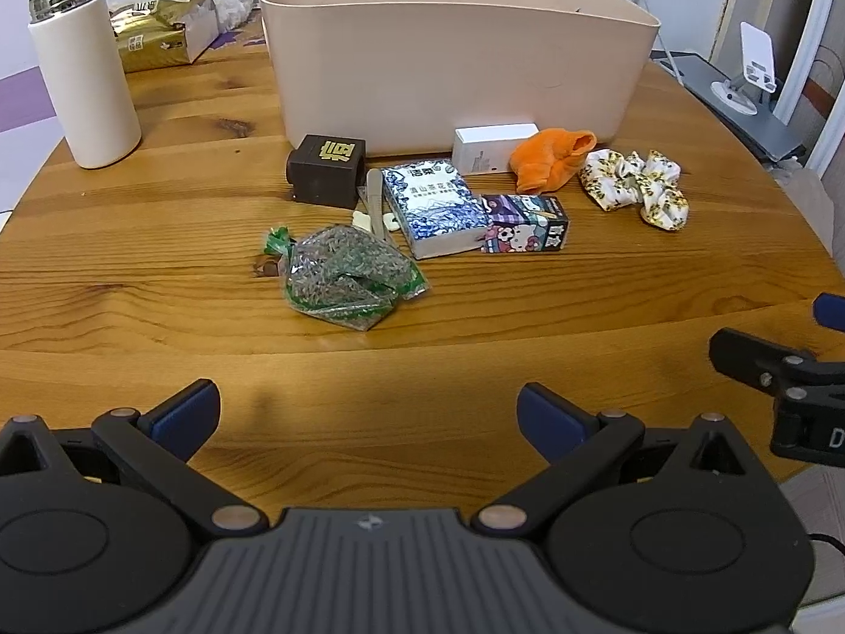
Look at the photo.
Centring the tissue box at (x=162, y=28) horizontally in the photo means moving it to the right.
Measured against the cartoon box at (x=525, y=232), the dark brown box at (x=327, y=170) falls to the left in the image.
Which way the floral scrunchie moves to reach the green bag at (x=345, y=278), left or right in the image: left.
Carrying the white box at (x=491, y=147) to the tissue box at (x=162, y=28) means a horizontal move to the left in the frame.
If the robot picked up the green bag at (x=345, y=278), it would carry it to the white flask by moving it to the left in the frame.
